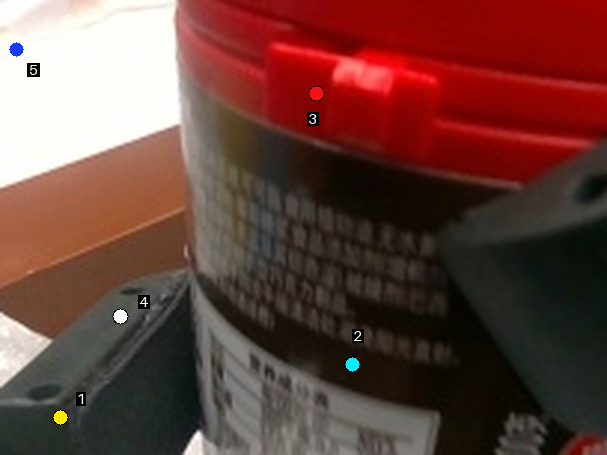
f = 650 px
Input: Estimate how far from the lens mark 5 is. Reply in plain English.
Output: In camera coordinates, mark 5 has a depth of 0.250 m.
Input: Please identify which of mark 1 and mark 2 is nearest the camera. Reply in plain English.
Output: Between mark 1 and mark 2, the one more in the foreground is mark 2.
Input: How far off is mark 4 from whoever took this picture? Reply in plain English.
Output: Mark 4 has a depth from the camera of 0.093 m.
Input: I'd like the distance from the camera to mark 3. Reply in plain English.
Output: The distance from the camera to mark 3 is 0.042 m.
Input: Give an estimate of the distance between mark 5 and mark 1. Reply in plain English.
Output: Between mark 5 and mark 1, the distance is 0.209 m.
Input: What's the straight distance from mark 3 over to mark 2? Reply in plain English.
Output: A string stretched from mark 3 to mark 2 would measure 0.021 m.
